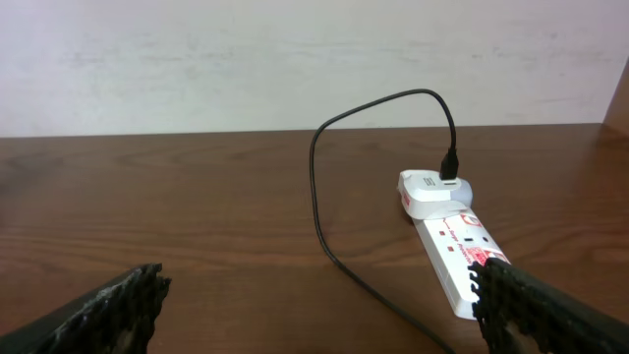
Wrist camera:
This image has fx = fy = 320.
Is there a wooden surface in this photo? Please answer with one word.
Yes

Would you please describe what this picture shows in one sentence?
A black cable is plugged into a white device on top of a white box with red markings, resting on a brown wooden surface in front of a white wall, with dark gripper fingers at the lower edges.

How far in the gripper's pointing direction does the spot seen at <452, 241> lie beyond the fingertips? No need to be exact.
Roughly 174 millimeters

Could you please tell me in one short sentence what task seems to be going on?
A robot or hand-held gripper seems to be working with a cable plugged into a small white device.

